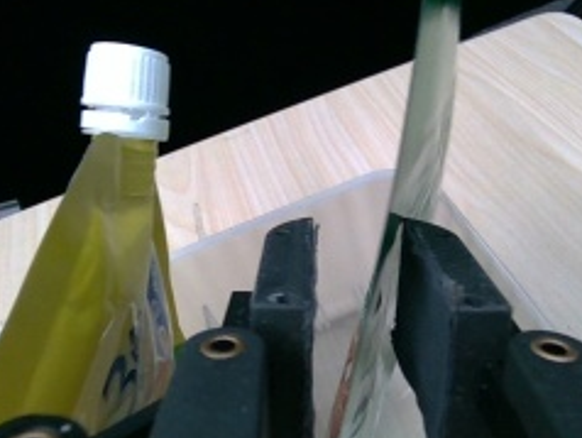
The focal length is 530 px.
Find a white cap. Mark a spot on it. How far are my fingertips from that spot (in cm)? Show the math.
Where the fingertips would meet: at (347, 254), depth ≈ 11.2 cm
White cap: at (128, 69), depth ≈ 12.4 cm
Ahead = object depth - fingertip depth = 12.4 - 11.2 = 1.2 cm
Right of the fingertips ≈ -5.0 cm
Down from the fingertips ≈ -4.2 cm
Total distance = √(ahead² + right² + down²) = √(1.2² + (-5.0)² + (-4.2)²) = 6.6 cm
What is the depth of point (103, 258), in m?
0.094
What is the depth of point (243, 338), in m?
0.071
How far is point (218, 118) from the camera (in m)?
1.010
